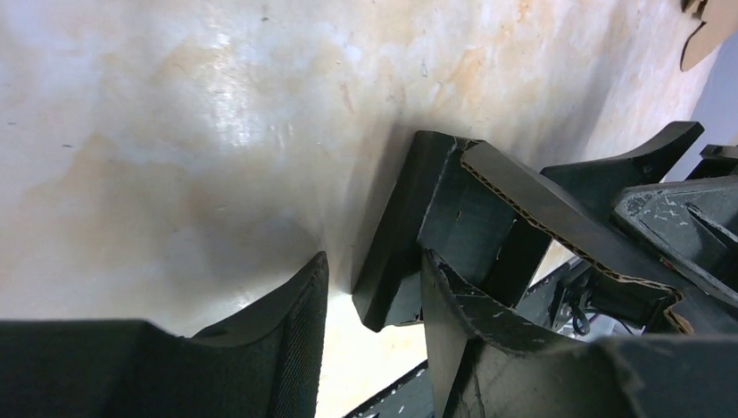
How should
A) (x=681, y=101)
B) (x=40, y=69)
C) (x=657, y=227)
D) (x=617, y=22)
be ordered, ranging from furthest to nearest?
1. (x=681, y=101)
2. (x=617, y=22)
3. (x=657, y=227)
4. (x=40, y=69)

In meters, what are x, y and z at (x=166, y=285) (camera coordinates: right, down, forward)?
(-0.060, 0.023, 0.114)

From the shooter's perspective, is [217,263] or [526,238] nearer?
[217,263]

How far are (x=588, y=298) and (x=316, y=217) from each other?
399 mm

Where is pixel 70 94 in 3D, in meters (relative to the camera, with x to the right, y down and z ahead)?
(-0.065, -0.025, 0.084)

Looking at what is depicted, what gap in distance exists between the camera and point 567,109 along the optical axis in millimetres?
253

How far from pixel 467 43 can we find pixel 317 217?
0.320 ft

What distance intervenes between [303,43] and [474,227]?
4.61 inches

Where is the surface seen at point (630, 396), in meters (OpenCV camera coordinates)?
(0.021, 0.015, 0.030)

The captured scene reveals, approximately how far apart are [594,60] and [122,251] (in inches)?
11.25

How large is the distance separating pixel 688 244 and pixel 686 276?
1.8 centimetres

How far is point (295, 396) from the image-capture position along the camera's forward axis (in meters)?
0.08

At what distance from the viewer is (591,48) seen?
0.800 feet

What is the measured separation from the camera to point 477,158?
0.15 meters

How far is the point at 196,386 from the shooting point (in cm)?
4.4

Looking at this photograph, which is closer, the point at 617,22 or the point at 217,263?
the point at 217,263

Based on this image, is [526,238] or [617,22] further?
[617,22]

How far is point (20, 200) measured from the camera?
0.09 meters

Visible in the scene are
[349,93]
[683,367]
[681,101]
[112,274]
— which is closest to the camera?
[683,367]

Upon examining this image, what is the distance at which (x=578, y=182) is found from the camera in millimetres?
247

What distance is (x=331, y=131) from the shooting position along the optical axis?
0.437 ft

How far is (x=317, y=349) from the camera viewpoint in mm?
111
